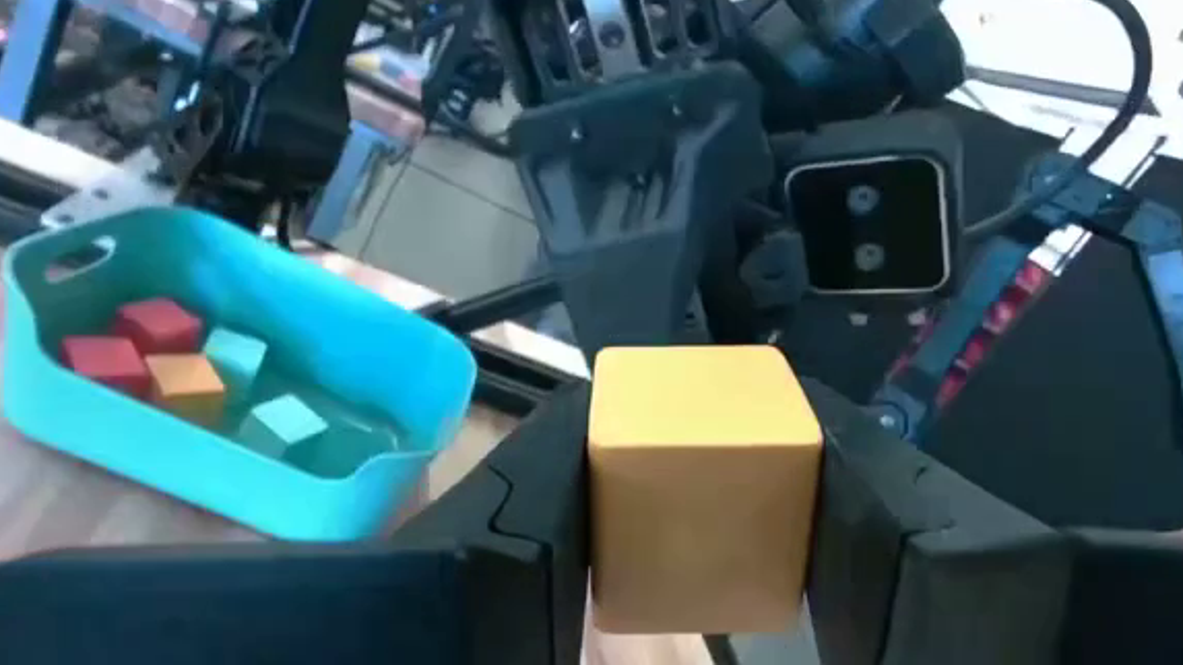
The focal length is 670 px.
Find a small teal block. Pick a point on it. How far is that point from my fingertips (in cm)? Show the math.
Where the fingertips would meet: pixel (685, 416), depth ~ 11.0 cm
Small teal block: pixel (236, 352), depth ~ 37.8 cm
Ahead = object depth - fingertip depth = 37.8 - 11.0 = 26.8 cm
Right of the fingertips ~ -23.0 cm
Down from the fingertips ~ 1.1 cm
Straight-line distance = sqrt(ahead**2 + right**2 + down**2) = sqrt(26.8**2 + (-23.0)**2 + 1.1**2) = 35.3 cm
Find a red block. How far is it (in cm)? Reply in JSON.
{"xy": [153, 321], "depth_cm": 36.1}
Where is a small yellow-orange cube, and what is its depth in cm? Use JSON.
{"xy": [186, 383], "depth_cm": 33.5}
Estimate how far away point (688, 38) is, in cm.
16.6
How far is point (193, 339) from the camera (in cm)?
37.6
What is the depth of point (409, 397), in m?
0.43
